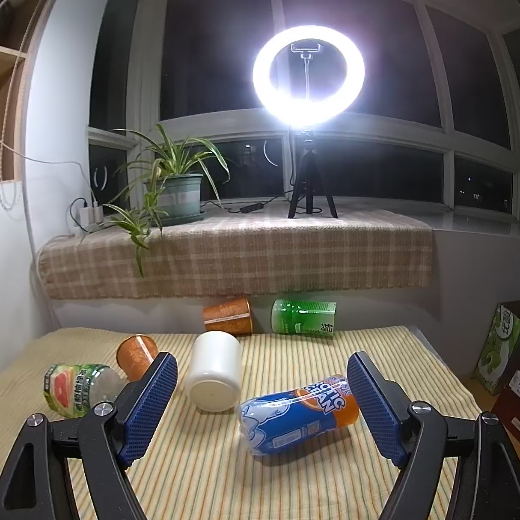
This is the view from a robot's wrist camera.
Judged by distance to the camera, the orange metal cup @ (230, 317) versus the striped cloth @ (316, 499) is farther.
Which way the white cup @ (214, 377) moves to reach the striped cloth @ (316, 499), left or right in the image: right.
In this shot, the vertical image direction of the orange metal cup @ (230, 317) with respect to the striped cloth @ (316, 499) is up.
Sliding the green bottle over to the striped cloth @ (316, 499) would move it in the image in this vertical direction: down.
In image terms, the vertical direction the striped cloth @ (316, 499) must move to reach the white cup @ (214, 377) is up.
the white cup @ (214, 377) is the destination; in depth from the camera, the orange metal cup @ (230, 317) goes closer
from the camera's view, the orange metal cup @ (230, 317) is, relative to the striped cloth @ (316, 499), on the left.
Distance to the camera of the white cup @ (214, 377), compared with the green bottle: closer.
